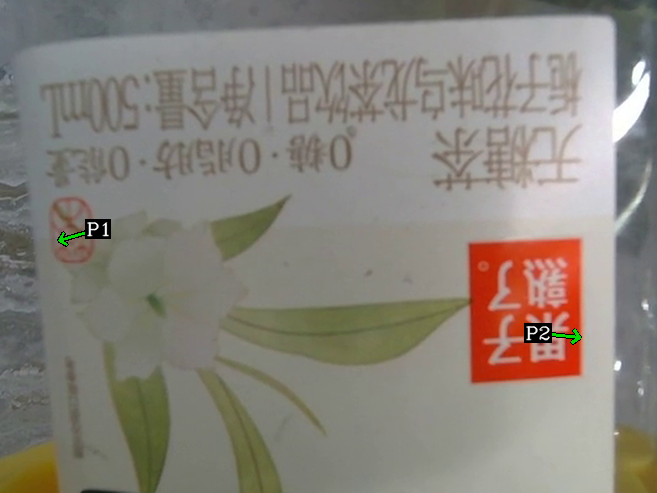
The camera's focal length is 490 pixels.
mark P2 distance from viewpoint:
4.8 cm
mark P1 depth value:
5.2 cm
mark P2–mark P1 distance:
5.5 cm
